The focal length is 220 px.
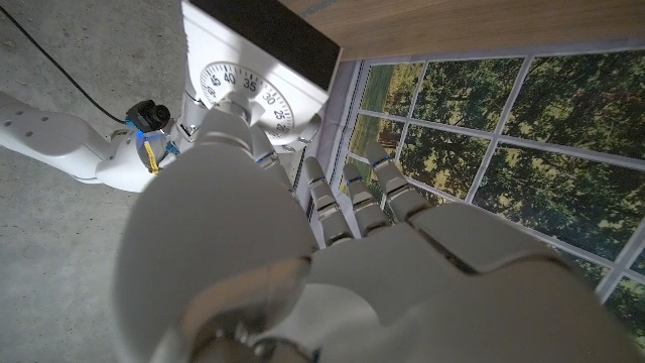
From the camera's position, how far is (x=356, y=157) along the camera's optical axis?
2.380 feet

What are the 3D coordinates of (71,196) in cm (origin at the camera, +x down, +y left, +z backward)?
(2.7, 81.0, -73.8)

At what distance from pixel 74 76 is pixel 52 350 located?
0.949 meters

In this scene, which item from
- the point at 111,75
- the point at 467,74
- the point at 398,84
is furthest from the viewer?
the point at 111,75

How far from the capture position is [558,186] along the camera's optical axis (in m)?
0.351

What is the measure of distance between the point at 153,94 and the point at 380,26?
2.399ft

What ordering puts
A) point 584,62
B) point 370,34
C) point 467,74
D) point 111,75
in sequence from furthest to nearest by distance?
point 111,75 → point 370,34 → point 467,74 → point 584,62

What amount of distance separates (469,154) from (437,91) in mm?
156

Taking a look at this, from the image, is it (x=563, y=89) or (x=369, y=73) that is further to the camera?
(x=369, y=73)

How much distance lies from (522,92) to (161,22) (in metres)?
0.950

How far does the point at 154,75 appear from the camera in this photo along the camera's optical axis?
730 mm

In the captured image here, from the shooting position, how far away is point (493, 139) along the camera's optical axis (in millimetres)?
424

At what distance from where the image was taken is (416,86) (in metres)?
0.559

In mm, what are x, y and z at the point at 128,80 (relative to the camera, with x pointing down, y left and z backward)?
(-310, 595, -706)

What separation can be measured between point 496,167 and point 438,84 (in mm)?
214

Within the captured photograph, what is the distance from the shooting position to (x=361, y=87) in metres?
0.723

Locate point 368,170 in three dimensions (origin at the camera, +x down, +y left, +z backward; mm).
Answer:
(-46, -155, -679)

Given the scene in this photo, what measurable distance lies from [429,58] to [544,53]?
8.31 inches

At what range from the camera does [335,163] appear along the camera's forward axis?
31.98 inches

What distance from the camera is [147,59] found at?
711 mm

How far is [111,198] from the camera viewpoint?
0.788m

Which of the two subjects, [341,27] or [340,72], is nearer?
[341,27]

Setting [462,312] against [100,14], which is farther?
[100,14]
